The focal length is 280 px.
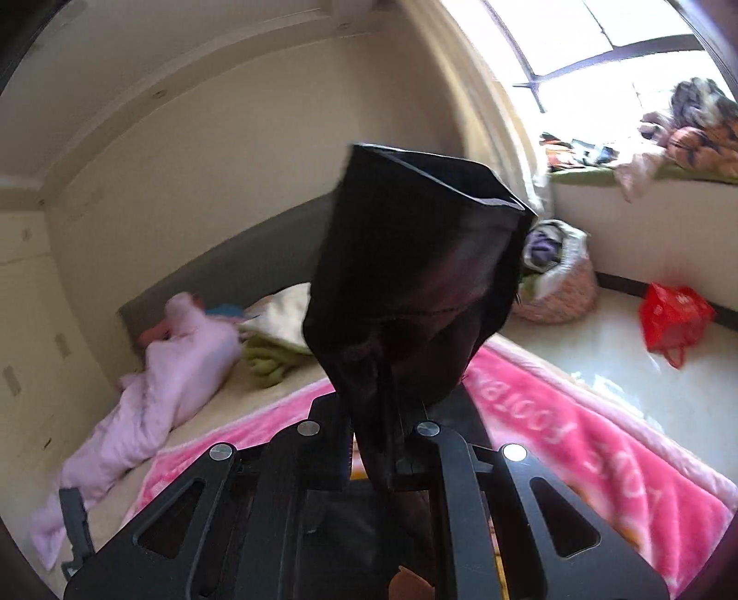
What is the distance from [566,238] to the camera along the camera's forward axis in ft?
3.725

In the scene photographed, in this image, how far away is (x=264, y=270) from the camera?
1.932 m

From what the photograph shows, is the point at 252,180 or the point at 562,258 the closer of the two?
the point at 562,258

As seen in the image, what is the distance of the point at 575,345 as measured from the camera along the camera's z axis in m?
1.015

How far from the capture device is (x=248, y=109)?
1.867 m

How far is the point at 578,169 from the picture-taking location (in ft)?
3.667

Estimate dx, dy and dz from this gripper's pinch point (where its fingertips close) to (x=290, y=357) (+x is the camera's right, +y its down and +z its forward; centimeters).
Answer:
(-26.0, 14.6, 80.0)

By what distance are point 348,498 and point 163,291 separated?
2.191 m

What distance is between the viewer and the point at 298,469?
0.060 metres

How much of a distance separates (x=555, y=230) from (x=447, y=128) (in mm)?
1305

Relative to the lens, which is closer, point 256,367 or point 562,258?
point 256,367

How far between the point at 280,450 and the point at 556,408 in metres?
0.449

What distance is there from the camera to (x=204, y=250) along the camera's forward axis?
199.2 centimetres

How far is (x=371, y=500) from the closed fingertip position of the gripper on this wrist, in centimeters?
32.8

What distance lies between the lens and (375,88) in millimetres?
2040

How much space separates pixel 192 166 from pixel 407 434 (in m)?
2.589

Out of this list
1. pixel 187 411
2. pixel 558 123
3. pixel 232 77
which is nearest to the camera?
pixel 187 411

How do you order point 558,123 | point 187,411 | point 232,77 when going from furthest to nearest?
point 232,77, point 558,123, point 187,411

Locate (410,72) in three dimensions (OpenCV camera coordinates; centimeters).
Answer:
(40.8, -216.6, 199.5)

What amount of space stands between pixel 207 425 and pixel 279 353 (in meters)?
0.375

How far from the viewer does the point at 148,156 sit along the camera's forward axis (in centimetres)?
170.5

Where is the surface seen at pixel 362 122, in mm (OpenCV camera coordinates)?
(-36, -1546, 2081)

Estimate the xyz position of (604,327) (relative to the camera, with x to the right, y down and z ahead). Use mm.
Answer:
(1140, 114, 1000)

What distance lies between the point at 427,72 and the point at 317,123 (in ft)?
3.385

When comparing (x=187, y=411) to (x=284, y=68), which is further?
(x=284, y=68)

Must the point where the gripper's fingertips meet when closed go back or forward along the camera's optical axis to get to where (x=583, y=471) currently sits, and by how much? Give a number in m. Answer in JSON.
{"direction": "forward", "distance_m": 0.105}

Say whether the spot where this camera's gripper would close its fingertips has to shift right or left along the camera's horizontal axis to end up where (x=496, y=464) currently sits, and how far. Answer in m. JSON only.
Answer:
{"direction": "right", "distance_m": 0.035}
